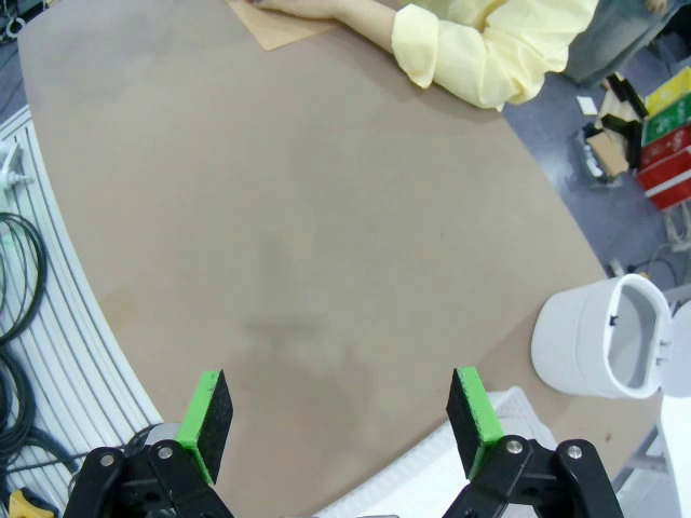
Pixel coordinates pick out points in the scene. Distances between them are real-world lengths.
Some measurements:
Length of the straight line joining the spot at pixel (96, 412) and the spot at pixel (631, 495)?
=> 207.6 cm
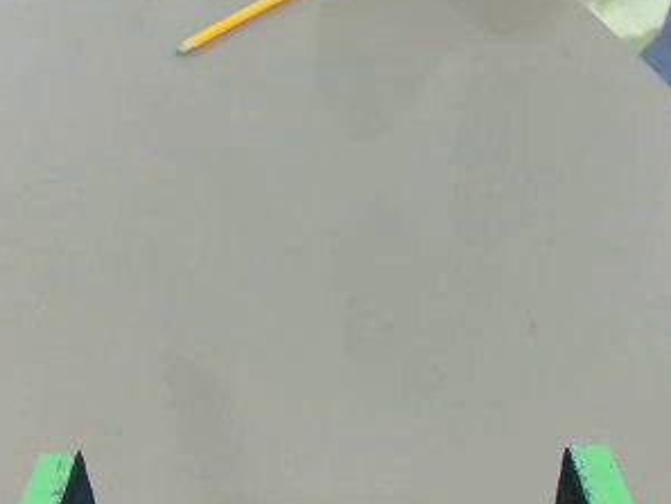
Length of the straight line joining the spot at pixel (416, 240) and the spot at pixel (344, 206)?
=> 4.9 cm
